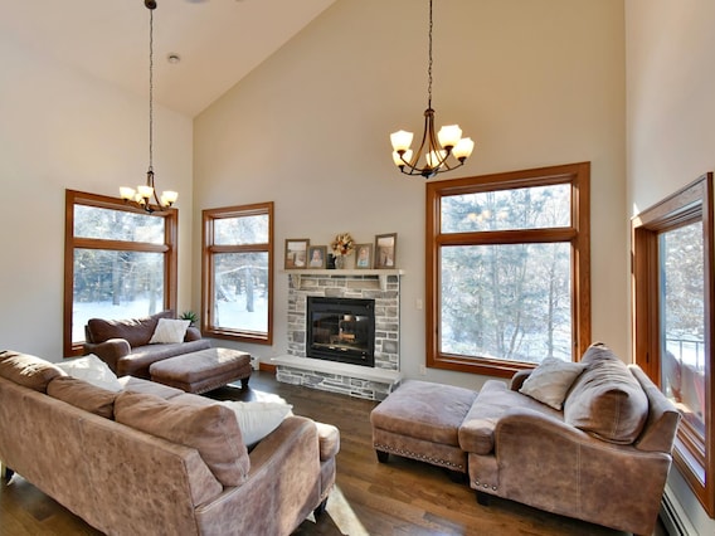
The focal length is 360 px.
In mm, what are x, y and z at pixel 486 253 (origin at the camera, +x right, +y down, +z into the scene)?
(1446, -164, 4166)

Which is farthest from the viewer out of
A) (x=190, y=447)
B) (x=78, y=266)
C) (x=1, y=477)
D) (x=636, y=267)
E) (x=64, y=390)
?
(x=78, y=266)

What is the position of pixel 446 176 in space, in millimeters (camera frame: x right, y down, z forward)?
(1012, -1050, 4228)

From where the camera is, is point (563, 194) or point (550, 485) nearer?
point (550, 485)

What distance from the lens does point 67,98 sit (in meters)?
4.52

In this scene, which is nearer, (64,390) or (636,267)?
(64,390)

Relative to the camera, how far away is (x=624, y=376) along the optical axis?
95.1 inches

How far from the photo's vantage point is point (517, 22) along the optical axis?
391 centimetres

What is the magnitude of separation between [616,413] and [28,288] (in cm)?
583

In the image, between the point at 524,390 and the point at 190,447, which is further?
the point at 524,390

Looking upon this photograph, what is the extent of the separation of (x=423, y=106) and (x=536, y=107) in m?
1.21

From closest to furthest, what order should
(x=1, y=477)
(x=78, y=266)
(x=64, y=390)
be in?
(x=64, y=390) < (x=1, y=477) < (x=78, y=266)

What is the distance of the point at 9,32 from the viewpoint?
3937mm

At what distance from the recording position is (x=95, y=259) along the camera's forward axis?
4.92 metres

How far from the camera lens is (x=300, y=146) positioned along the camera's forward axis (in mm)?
5151

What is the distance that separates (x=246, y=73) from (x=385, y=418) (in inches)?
212

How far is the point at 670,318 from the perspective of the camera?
2784mm

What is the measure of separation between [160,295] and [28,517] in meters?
4.02

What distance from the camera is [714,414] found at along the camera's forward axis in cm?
190

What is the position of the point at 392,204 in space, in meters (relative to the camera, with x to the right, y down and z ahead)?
(0.42, -0.79, 4.52)

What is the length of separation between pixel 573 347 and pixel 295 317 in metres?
3.34

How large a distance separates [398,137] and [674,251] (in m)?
2.18

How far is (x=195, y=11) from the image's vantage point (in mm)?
4288
